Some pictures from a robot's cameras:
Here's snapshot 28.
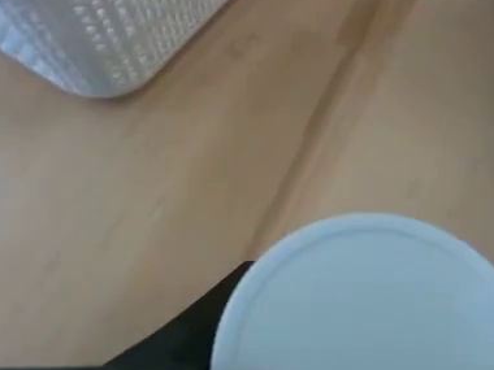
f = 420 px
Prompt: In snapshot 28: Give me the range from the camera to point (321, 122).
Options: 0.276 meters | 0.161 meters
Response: 0.161 meters

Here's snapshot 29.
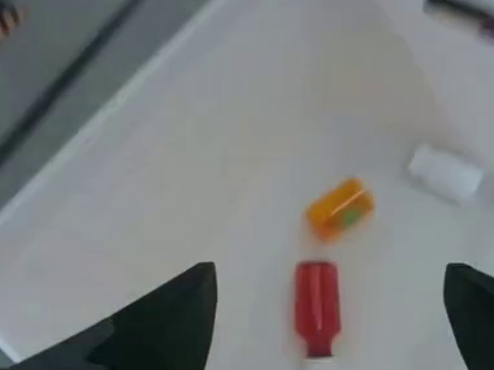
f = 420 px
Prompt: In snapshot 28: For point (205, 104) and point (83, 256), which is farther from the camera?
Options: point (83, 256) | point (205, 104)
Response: point (205, 104)

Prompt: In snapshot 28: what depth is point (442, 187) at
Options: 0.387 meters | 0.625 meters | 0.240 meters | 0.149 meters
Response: 0.149 meters

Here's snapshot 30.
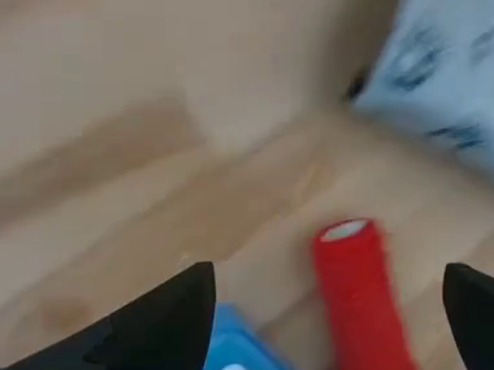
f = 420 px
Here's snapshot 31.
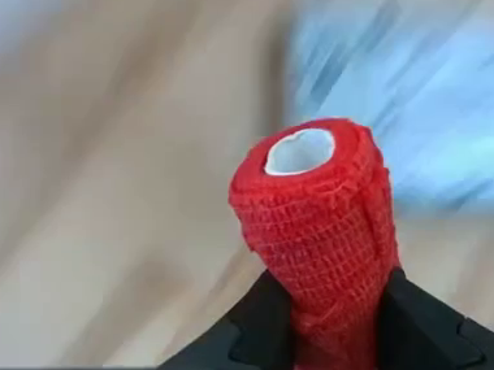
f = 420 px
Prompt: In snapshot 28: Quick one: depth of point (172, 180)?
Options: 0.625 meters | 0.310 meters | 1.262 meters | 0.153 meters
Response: 0.153 meters

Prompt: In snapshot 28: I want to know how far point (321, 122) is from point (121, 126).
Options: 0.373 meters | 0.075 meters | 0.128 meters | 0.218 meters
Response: 0.075 meters

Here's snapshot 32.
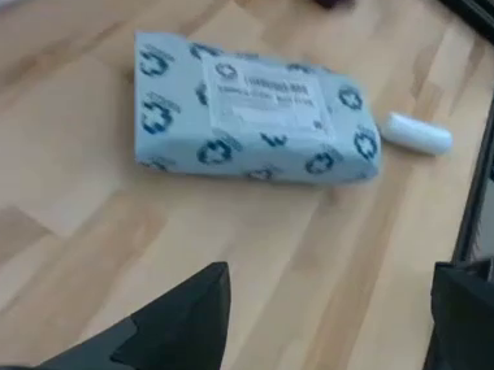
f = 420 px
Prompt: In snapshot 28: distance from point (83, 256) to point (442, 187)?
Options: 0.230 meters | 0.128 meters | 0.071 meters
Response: 0.128 meters

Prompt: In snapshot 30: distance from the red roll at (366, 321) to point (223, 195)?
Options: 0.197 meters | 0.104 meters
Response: 0.104 meters

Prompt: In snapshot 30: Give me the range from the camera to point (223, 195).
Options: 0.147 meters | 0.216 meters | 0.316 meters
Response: 0.216 meters

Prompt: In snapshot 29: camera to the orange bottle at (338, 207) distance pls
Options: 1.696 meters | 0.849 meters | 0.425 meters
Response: 0.425 meters

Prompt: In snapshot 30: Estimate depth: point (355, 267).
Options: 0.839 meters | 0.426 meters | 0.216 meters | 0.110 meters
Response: 0.216 meters

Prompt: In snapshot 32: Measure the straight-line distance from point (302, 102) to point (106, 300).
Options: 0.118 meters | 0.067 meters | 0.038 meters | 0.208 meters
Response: 0.208 meters

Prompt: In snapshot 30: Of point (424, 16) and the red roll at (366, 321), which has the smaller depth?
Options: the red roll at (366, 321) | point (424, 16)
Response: point (424, 16)

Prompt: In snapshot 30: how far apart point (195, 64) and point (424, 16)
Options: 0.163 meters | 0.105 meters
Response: 0.105 meters

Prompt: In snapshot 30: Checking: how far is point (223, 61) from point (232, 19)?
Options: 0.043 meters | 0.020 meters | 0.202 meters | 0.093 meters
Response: 0.020 meters

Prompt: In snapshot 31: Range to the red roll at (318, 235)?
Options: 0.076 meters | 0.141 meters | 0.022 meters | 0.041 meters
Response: 0.076 meters

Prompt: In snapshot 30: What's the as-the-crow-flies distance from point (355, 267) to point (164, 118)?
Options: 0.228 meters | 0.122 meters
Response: 0.122 meters

